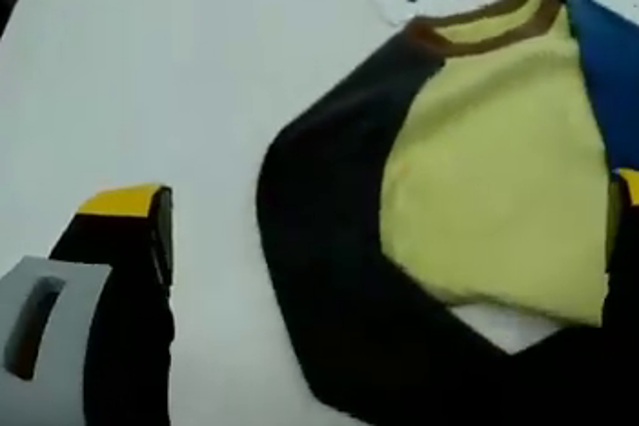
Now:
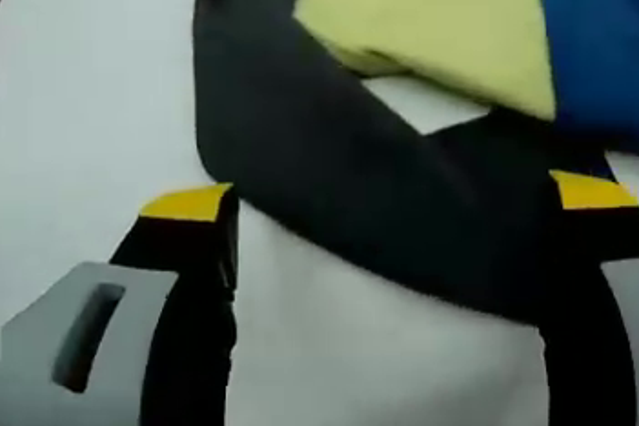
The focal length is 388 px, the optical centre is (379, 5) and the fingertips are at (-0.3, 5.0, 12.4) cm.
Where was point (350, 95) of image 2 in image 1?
[441, 326]
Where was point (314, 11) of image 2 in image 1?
[398, 232]
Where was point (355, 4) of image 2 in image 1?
[439, 223]
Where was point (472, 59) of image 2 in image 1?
[552, 285]
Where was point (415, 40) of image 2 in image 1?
[501, 268]
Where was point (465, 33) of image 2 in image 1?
[544, 257]
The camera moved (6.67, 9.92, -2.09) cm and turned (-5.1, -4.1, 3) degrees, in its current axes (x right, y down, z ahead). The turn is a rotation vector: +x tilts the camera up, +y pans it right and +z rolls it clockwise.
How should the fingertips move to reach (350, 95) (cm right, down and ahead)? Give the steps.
Match in image 1: (441, 326)
Lens distortion: too large to triangulate
Depth by eye ≈ 16.0 cm
Right of the camera = (x − centre x) × depth ÷ focal length = (350 − 379) × 16.0 ÷ 388 = -1.2 cm
Down from the camera = (y − centre y) × depth ÷ focal length = (95 − 5) × 16.0 ÷ 388 = 3.7 cm
From the fingertips = (right, down, depth) − fingertips = (-1.2, 3.7, 16.0) − (-0.3, 5.0, 12.4) = (-0.9, -1.3, 3.6) cm
If I closed now, would that point be between the fingertips? no
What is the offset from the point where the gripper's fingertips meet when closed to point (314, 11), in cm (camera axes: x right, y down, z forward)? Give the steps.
Match in image 1: (398, 232)
Lens distortion: too large to triangulate
Depth by eye ≈ 20.9 cm
Right of the camera = (x − centre x) × depth ÷ focal length = (314 − 379) × 20.9 ÷ 388 = -3.5 cm
Down from the camera = (y − centre y) × depth ÷ focal length = (11 − 5) × 20.9 ÷ 388 = 0.3 cm
From the fingertips = (right, down, depth) − fingertips = (-3.5, 0.3, 20.9) − (-0.3, 5.0, 12.4) = (-3.2, -4.7, 8.5) cm
If I closed now, would that point be between the fingertips? no
